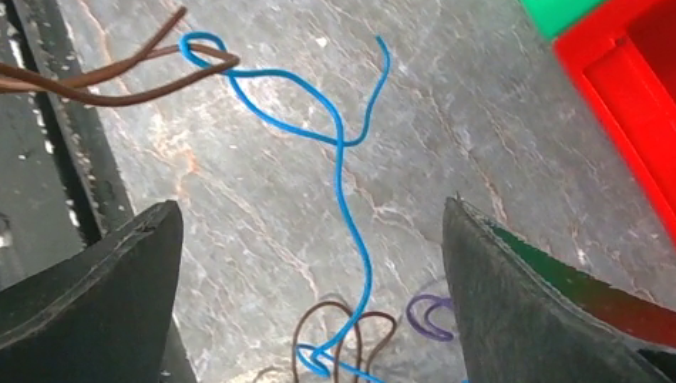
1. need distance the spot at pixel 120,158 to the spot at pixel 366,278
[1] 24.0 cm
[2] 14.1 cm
[2]
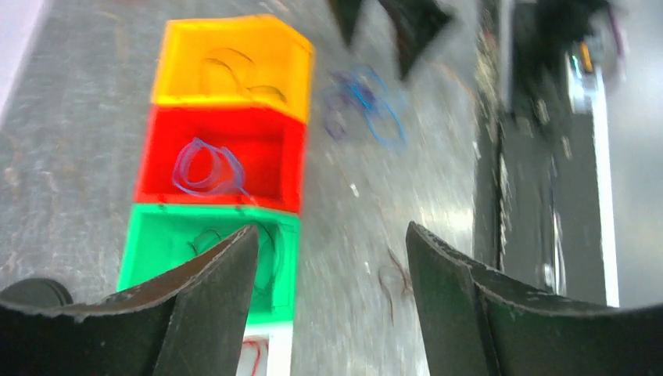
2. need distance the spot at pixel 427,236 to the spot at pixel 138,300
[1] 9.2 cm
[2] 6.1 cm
[1]
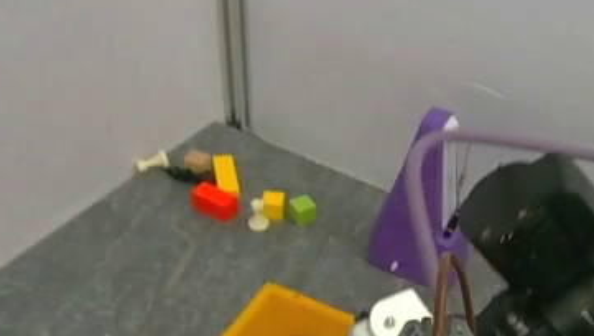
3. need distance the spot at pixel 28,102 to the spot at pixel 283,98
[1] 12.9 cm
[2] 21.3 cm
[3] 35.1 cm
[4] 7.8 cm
[3]
